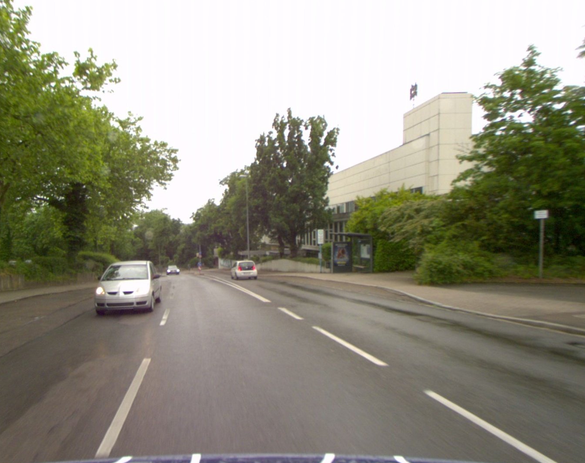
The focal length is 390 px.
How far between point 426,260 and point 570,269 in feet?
17.5

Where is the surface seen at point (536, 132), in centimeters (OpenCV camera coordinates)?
(1084, -452, 2221)

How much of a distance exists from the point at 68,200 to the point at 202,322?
19993 mm

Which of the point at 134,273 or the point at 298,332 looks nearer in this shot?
the point at 298,332

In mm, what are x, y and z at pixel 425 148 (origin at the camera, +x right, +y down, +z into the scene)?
(10759, -7070, 38741)

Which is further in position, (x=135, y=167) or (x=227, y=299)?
(x=135, y=167)

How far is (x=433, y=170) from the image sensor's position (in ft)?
125

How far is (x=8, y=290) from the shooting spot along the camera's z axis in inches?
641

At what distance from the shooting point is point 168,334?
8.13 meters

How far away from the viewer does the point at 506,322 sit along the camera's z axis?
10.2 metres

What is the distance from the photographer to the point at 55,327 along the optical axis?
8.93m

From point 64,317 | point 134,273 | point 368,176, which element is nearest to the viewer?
point 64,317

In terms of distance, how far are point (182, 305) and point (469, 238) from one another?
13063 mm

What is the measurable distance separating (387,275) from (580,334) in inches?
674

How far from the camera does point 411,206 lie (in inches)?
894

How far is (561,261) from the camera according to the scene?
19.1 m

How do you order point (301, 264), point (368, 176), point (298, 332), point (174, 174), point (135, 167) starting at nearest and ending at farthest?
point (298, 332) < point (135, 167) < point (174, 174) < point (301, 264) < point (368, 176)

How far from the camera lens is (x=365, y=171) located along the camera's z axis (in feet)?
164

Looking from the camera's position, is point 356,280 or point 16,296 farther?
point 356,280

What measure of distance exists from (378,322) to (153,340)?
543cm

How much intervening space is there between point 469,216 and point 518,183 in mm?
2107

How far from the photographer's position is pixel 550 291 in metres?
15.8

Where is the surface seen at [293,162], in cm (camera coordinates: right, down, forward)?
(-39, -646, 3903)
